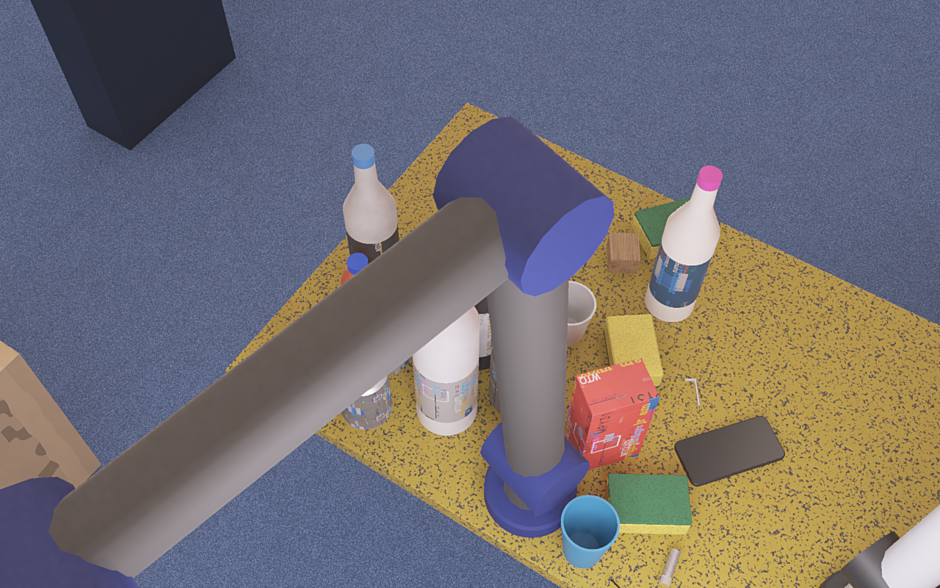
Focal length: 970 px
Query: Between the spot at [547, 216] and the block at pixel [623, 253], which is nearer the lens? Answer in a sentence.
Result: The spot at [547, 216] is closer.
Query: Could you estimate how far the sponge at pixel [650, 503] is from the camera, in centimeters? Tell me briefly.
Result: Maybe 129 centimeters.
Query: What's the depth of the spot at [595, 408] in this frame, in centimeters? Answer in a sentence.
Result: I'd estimate 121 centimeters.
